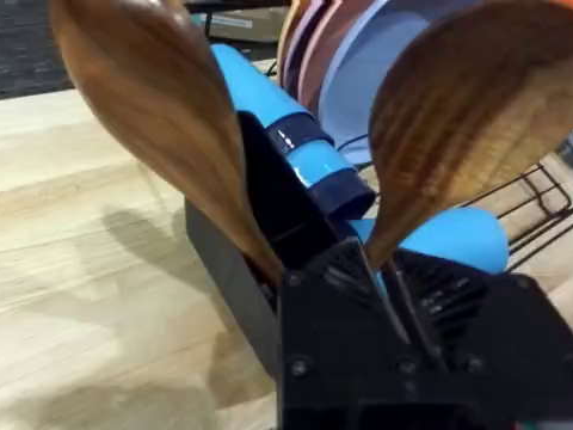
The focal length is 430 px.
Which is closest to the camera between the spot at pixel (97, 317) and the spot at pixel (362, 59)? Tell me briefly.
The spot at pixel (97, 317) is closer.

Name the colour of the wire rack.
Black

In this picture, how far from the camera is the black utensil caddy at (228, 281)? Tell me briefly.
It's 270 mm away.

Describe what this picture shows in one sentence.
A black gripper is in front of a dark container and a wire rack holding cups and plates on a light wood surface, with two wooden spoon heads close to the camera.

